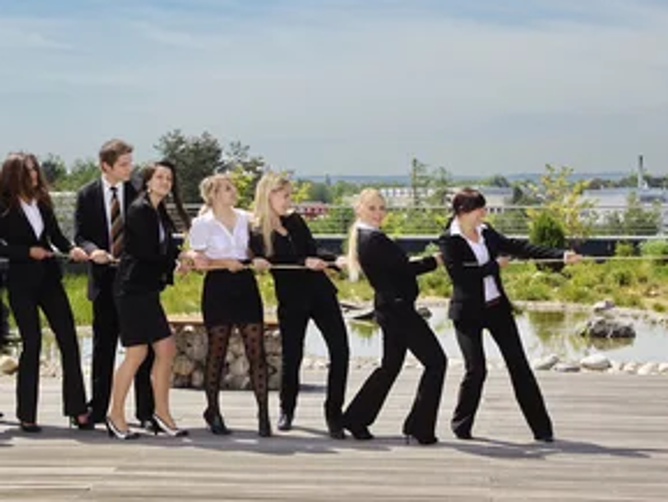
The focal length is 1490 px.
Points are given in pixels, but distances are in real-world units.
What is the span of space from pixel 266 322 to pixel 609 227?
2114 cm

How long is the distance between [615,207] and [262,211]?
24512 mm

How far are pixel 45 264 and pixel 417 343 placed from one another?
2153 millimetres

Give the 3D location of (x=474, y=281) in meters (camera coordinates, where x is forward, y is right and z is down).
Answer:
(8.08, 0.76, 0.16)

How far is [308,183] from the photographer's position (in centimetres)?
3097

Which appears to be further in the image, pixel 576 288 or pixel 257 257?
pixel 576 288

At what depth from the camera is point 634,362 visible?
16.1 m

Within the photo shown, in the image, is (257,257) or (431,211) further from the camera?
(431,211)

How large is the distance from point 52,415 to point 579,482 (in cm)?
375

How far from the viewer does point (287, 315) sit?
8.39 metres

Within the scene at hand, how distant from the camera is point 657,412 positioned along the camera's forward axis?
959cm

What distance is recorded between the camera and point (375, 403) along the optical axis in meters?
8.29

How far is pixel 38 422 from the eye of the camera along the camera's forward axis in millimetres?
9034

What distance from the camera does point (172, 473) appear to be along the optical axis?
7.21m

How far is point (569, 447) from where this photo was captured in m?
8.11

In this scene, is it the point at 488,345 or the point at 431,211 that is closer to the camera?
the point at 488,345

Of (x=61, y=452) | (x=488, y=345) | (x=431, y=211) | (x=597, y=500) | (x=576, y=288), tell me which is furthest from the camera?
(x=431, y=211)

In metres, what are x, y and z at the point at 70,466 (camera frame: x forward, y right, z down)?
(7.44, -1.31, 1.07)

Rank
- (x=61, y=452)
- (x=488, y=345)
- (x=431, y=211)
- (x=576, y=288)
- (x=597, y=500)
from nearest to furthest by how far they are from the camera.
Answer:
(x=597, y=500) → (x=61, y=452) → (x=488, y=345) → (x=576, y=288) → (x=431, y=211)

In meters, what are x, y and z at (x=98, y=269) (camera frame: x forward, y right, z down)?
(8.46, -1.34, 0.11)

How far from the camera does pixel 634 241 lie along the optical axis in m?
29.9

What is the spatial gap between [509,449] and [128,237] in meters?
2.36

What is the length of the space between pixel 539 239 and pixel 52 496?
822 inches
